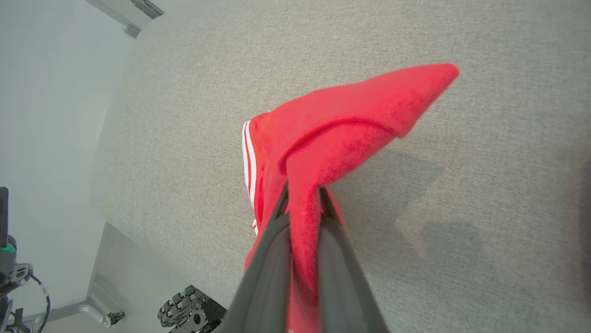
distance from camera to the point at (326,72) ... 27.4 cm
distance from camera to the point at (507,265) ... 17.6 cm
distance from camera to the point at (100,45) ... 80.4 cm
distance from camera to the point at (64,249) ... 76.4 cm
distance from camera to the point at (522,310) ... 16.8 cm
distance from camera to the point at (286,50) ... 31.0 cm
